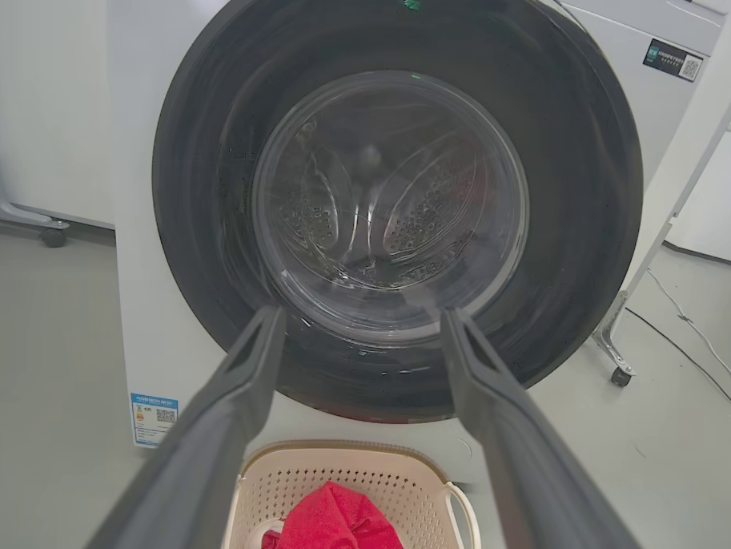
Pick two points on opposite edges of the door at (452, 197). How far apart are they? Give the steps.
Real size: about 45.8 cm
Opposite edges: (153, 197), (641, 197)
Apparent size = 641 - 153 = 488 px
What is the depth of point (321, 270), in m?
0.494
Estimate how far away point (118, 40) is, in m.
0.354
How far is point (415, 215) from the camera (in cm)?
46.2
